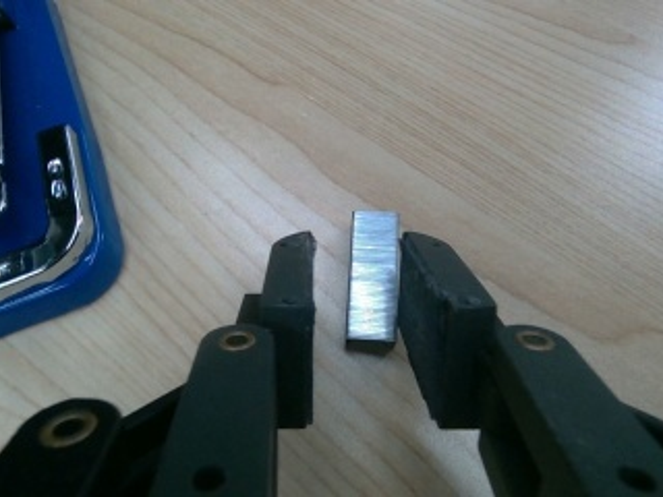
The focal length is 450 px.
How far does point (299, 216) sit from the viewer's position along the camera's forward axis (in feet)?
0.44

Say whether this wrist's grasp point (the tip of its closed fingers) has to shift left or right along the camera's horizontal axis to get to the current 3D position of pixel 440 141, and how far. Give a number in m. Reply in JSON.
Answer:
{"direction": "right", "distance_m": 0.028}

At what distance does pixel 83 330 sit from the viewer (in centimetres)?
12.0

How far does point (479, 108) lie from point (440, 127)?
16mm

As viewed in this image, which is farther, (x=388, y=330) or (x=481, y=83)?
(x=481, y=83)

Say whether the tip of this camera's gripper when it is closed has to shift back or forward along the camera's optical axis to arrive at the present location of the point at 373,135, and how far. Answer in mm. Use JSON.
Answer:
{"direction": "forward", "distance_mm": 33}

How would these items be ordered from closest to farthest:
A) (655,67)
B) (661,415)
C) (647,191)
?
(661,415) < (647,191) < (655,67)

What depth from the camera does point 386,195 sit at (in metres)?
0.14

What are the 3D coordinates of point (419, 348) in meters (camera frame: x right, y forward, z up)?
(0.016, 0.084, -0.019)

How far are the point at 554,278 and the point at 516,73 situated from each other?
0.08m

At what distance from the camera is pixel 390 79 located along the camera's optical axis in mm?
156

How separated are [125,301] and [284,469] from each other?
0.203 feet

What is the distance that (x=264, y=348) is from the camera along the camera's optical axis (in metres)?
0.07

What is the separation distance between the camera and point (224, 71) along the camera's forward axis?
0.16m

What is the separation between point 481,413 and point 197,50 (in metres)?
0.15

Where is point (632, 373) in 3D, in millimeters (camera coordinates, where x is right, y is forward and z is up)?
(74, 112, -31)

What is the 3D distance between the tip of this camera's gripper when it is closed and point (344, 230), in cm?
2.2

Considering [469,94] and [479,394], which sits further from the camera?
[469,94]

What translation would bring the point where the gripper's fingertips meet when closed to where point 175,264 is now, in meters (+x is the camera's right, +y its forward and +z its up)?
(-0.051, 0.015, 0.002)

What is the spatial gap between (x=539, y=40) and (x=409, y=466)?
0.491ft

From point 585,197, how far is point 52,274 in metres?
0.15

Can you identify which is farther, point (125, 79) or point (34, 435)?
point (125, 79)

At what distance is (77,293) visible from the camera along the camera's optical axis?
118 mm

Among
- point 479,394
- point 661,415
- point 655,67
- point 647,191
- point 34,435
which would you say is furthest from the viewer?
point 655,67

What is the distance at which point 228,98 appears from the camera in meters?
0.15

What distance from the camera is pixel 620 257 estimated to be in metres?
0.12

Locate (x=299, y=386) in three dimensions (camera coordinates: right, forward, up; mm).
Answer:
(-5, 75, -23)
